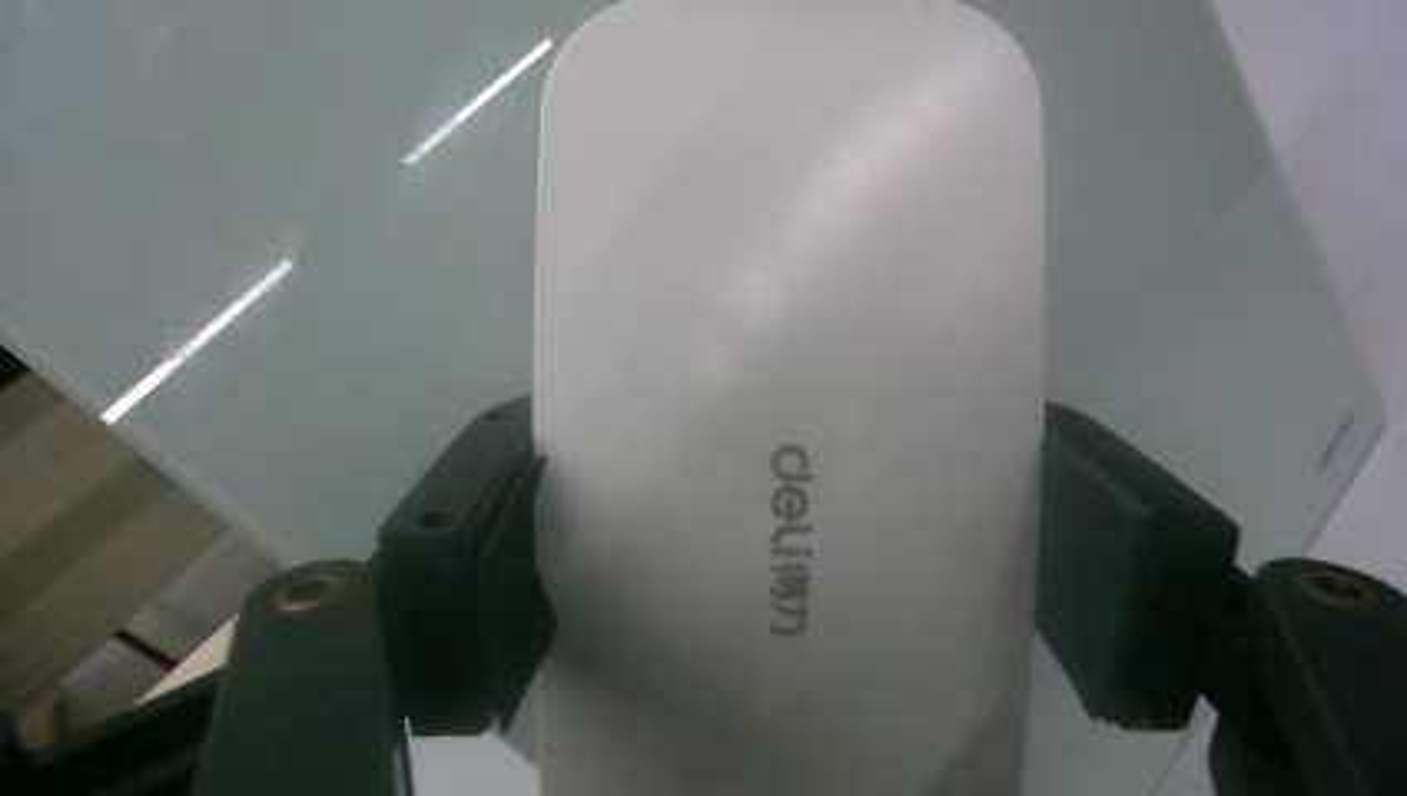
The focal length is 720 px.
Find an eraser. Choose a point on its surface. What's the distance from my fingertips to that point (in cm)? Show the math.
Where the fingertips would meet: pixel (765, 446), depth ≈ 11.4 cm
Eraser: pixel (788, 333), depth ≈ 8.1 cm
Ahead = object depth - fingertip depth = 8.1 - 11.4 = -3.3 cm
Right of the fingertips ≈ 0.0 cm
Down from the fingertips ≈ -1.5 cm
Straight-line distance = √(ahead² + right² + down²) = √((-3.3)² + 0.0² + (-1.5)²) = 3.6 cm
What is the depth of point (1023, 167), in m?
0.083
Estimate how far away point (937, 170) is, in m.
0.081
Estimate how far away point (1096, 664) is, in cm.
7.5
